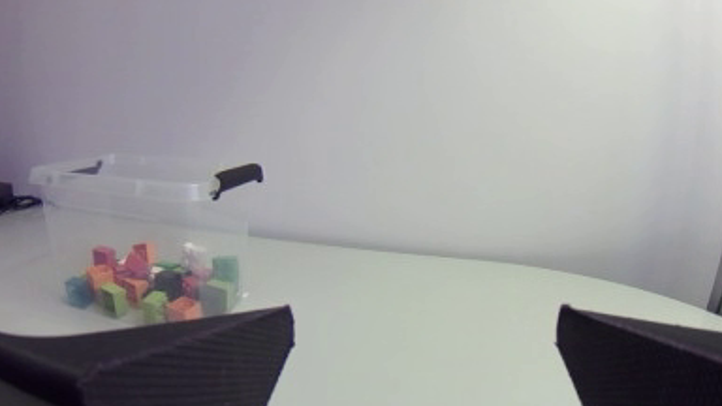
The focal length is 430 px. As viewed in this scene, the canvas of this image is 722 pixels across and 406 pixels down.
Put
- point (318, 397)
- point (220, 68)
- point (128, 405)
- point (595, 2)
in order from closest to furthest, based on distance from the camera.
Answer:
point (128, 405) → point (318, 397) → point (595, 2) → point (220, 68)

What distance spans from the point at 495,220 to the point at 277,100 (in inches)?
18.72

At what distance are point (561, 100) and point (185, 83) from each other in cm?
74.9

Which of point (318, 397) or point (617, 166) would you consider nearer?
point (318, 397)

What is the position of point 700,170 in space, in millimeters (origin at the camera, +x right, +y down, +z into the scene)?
(701, -73, 686)

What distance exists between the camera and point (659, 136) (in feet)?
2.269

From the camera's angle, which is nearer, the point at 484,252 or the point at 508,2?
the point at 508,2

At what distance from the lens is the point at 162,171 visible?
1.875 ft

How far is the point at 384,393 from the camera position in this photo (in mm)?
375

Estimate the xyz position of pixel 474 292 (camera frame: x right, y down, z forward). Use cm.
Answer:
(17.0, 13.6, 62.3)

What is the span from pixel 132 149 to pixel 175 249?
0.593 metres

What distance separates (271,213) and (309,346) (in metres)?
0.431

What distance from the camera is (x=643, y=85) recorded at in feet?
2.225

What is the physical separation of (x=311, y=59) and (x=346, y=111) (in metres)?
0.123

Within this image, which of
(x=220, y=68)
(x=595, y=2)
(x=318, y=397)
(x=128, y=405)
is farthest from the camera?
(x=220, y=68)

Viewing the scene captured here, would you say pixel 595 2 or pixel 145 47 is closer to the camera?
pixel 595 2

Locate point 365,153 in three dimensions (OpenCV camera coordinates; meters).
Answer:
(0.008, -0.092, 0.791)

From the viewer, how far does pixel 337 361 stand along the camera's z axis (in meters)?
0.426

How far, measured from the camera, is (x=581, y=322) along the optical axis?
8.2 centimetres

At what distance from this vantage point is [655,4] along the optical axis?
637 millimetres

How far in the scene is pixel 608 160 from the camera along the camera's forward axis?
0.721m

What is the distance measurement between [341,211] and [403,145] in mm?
172

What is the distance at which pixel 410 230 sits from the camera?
0.808 meters
